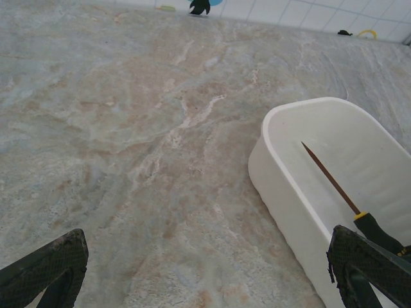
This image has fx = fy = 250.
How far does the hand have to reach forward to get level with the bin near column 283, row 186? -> The bin near column 283, row 186: 106 mm.
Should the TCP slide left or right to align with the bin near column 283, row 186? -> Right, no doubt.
